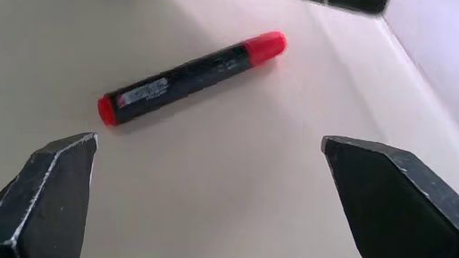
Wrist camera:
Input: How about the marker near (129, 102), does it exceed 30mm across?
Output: no
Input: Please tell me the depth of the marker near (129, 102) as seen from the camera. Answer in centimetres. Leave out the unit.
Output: 17.4
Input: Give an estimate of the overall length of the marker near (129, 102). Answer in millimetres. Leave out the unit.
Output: 111
